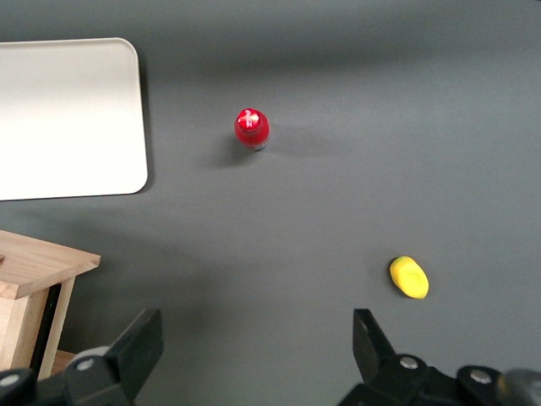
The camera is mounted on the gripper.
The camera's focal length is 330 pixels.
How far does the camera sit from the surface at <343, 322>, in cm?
62.5
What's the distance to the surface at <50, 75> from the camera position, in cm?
57.8
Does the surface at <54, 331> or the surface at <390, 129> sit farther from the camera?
surface at <390, 129>
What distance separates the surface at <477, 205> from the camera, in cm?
61.8
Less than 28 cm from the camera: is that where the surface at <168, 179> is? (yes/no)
No.
